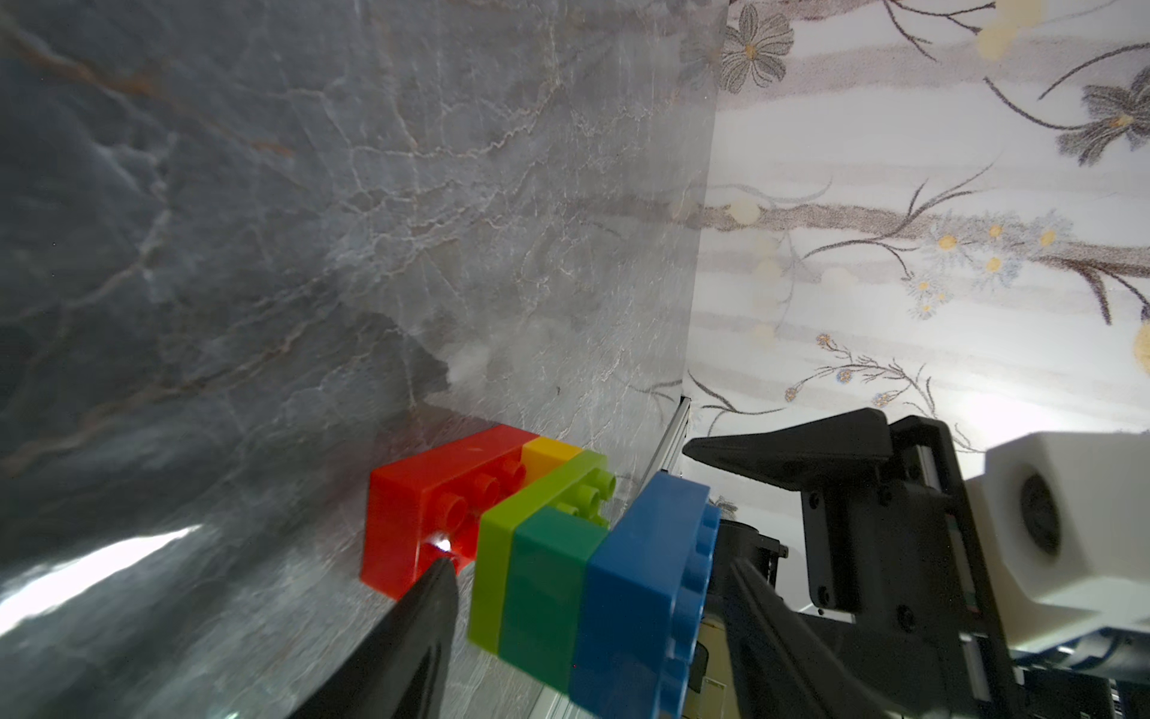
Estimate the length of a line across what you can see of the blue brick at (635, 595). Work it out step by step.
Real span ~ 2.5 cm
Endpoints: (584, 585), (702, 609)
Span in pixels = sqrt((702 - 584)**2 + (609 - 585)**2) = 120 px
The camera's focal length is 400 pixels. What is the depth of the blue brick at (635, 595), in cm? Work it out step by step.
Distance = focal length * real span / span in pixels = 400 * 2.5 / 120 = 8.3 cm
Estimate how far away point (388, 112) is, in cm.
9.7
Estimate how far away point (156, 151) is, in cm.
6.2
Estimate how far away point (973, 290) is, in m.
0.56
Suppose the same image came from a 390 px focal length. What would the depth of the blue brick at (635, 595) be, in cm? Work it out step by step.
Distance = focal length * real span / span in pixels = 390 * 2.5 / 120 = 8.1 cm
